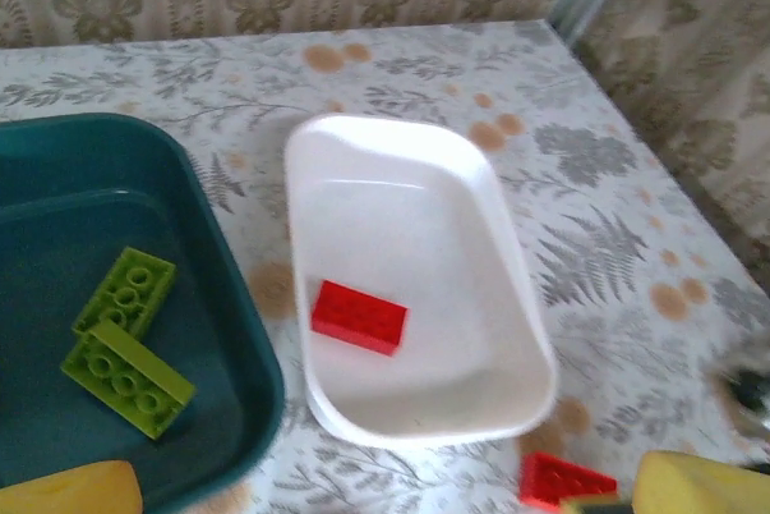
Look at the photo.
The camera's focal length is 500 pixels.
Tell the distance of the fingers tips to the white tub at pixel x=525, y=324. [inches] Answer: about 10.6 in
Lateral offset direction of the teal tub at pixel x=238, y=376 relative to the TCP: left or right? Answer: left
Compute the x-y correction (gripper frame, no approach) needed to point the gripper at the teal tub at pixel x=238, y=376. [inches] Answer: left: 3.5 in and down: 4.3 in
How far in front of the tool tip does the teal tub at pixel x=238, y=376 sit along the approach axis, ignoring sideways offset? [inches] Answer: about 7.5 in
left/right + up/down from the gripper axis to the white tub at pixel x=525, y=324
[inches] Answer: right: 3.9 in and down: 3.6 in
